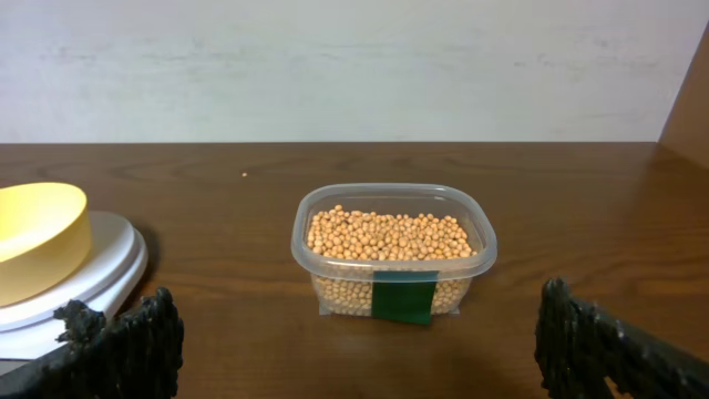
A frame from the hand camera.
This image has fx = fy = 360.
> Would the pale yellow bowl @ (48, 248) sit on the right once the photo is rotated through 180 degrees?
yes
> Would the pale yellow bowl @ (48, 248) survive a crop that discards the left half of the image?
no
